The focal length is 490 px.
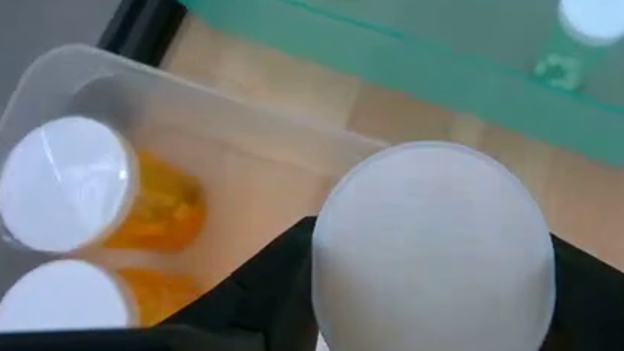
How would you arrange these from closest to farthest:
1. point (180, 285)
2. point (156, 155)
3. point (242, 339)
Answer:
1. point (242, 339)
2. point (180, 285)
3. point (156, 155)

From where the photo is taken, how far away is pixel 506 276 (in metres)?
0.08

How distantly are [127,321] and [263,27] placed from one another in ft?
0.43

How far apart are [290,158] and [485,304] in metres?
0.16

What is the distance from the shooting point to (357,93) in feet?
0.77

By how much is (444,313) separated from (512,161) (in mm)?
153

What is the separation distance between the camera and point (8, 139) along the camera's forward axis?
0.629ft

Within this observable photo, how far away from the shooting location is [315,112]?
0.780ft

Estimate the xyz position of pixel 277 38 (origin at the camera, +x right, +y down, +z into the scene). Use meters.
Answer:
(-0.015, -0.063, 0.228)

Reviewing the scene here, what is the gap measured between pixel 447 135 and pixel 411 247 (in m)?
0.15

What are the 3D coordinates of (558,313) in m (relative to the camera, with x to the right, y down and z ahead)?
(0.041, 0.023, 0.076)

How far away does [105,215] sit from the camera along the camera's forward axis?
0.17 metres

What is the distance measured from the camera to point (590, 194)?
205 mm

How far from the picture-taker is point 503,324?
0.258 feet

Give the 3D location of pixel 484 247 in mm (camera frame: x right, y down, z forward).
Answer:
(30, 12, 81)

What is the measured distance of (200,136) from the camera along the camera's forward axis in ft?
0.79

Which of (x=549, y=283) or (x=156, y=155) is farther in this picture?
(x=156, y=155)

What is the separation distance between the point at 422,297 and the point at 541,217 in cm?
2.5

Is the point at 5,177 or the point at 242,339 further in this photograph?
the point at 5,177

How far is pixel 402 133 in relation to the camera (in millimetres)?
226

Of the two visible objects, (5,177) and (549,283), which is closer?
(549,283)

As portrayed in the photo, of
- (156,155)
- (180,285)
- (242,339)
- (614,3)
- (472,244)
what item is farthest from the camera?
(156,155)

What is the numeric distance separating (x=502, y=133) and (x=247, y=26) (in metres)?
0.13
